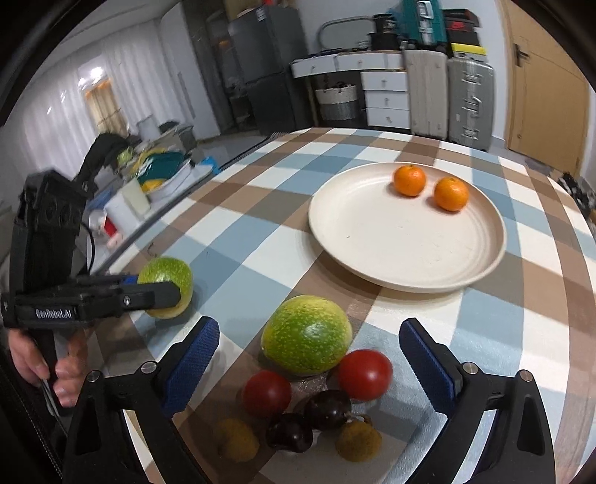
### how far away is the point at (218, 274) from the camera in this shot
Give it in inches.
around 8.6 inches

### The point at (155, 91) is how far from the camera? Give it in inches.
around 81.5 inches

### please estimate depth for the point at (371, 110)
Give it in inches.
around 59.1 inches

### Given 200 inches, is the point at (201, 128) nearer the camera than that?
yes

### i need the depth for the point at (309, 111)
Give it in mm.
around 1944 millimeters

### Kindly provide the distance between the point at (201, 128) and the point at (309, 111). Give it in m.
around 1.834 meters

